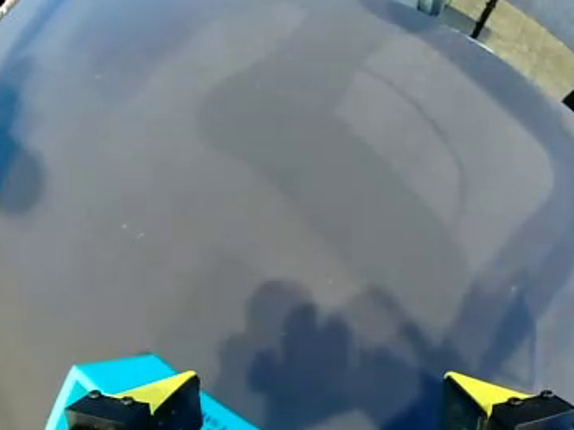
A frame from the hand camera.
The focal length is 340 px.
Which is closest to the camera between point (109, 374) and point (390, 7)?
point (109, 374)

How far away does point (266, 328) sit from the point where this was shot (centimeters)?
33.5

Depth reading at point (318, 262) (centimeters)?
35.4

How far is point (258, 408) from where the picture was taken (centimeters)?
30.8

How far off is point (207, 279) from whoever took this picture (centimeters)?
35.4

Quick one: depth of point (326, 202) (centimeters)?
37.5

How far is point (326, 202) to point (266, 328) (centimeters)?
15.0

